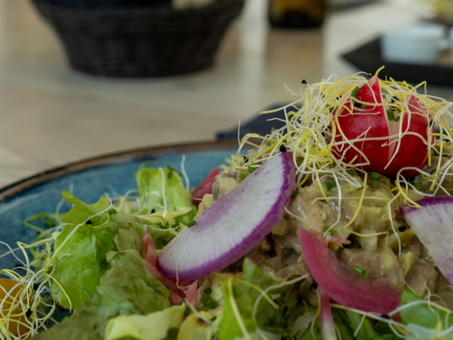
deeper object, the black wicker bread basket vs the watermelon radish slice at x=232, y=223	The black wicker bread basket.
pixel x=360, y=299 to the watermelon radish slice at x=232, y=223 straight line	5.2 cm.
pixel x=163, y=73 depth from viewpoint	87.3 cm.
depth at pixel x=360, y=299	37.0 cm.
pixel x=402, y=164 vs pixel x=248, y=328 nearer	Pixel x=248, y=328.
